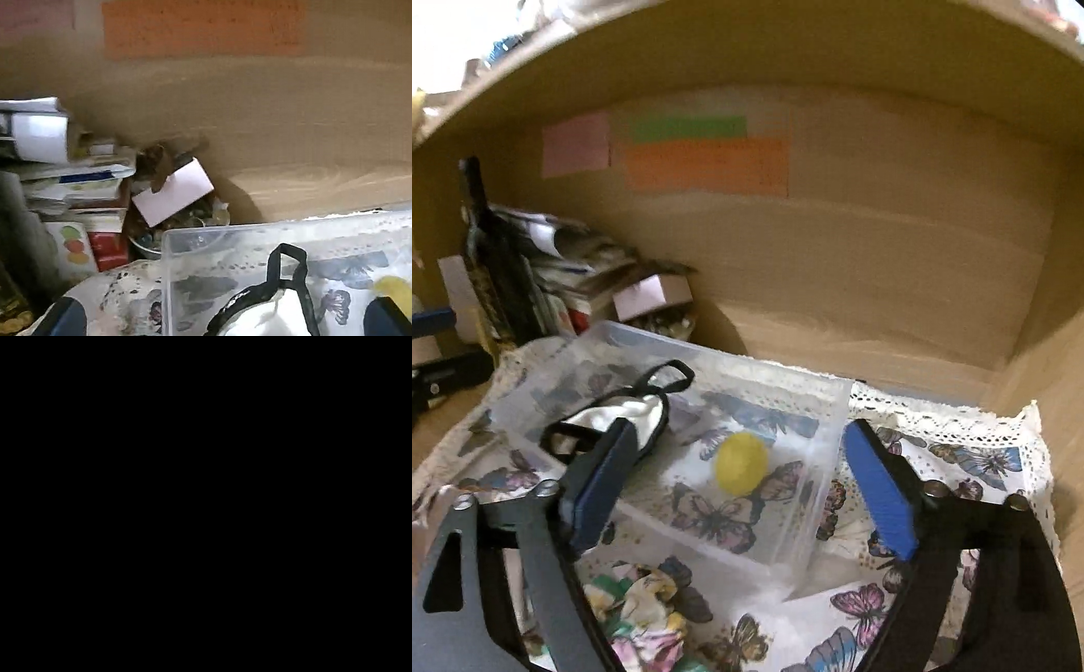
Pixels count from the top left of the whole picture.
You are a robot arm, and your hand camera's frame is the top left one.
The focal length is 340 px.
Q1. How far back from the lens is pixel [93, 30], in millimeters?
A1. 288

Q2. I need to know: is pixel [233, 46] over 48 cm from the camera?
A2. No.

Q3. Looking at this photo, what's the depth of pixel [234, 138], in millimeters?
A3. 364

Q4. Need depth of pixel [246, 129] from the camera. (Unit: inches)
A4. 14.2

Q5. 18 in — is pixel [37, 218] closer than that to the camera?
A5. Yes.

